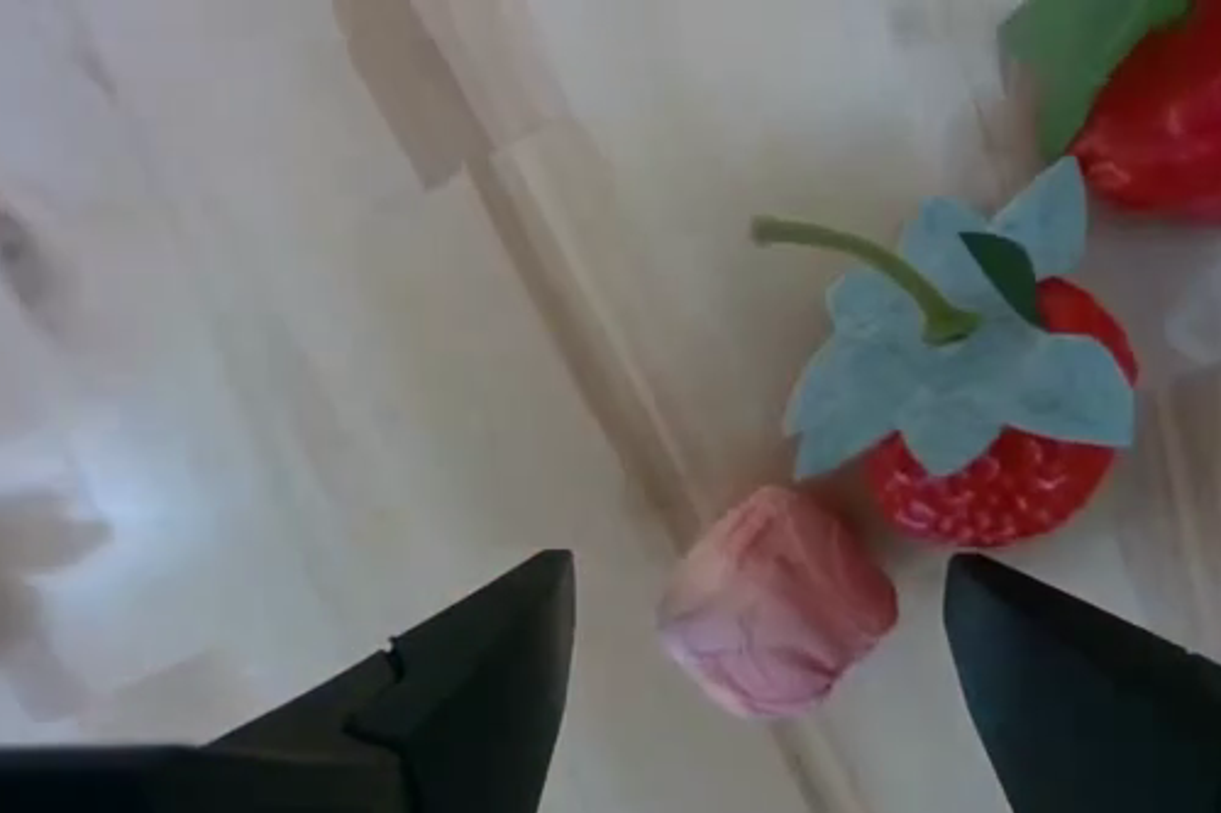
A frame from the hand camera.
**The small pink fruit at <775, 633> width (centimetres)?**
About 2.9 cm

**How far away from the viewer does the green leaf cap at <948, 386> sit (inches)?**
About 3.2 in

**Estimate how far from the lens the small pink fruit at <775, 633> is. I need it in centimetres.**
About 9.9 cm

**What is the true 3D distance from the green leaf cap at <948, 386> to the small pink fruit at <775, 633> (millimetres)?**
About 38 mm

